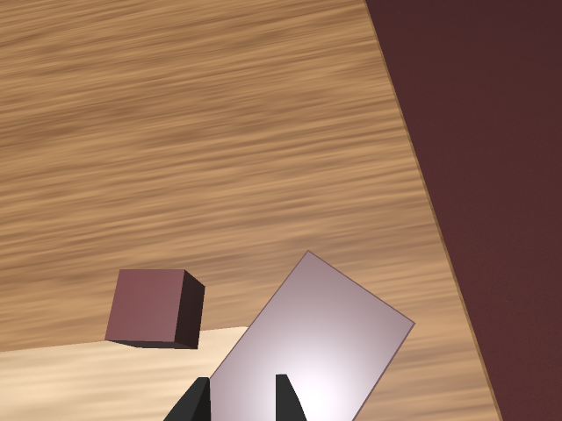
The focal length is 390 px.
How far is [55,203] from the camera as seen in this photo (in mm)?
213

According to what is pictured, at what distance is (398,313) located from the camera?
0.14 m

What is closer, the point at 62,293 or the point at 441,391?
the point at 441,391

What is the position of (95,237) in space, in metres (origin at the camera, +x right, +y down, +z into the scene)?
(-0.095, 0.014, 0.200)

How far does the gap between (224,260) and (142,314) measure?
0.155 ft

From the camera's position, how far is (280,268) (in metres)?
0.18

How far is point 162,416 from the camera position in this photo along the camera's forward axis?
160 millimetres

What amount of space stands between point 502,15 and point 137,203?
1479 mm

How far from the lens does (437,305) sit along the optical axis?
0.542 ft

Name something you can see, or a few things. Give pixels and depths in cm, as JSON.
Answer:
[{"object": "block", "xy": [310, 346], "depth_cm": 13.7}, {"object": "cube", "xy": [156, 310], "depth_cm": 15.0}]

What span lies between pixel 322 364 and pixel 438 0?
1528mm

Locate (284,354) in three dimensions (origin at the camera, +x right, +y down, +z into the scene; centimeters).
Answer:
(0.1, 5.1, 13.7)

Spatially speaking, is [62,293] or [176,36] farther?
[176,36]

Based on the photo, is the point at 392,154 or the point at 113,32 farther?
the point at 113,32

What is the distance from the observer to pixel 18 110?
247 millimetres

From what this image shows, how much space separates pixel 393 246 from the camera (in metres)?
0.18

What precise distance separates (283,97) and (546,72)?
4.166 ft

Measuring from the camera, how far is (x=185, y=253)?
19.0 centimetres
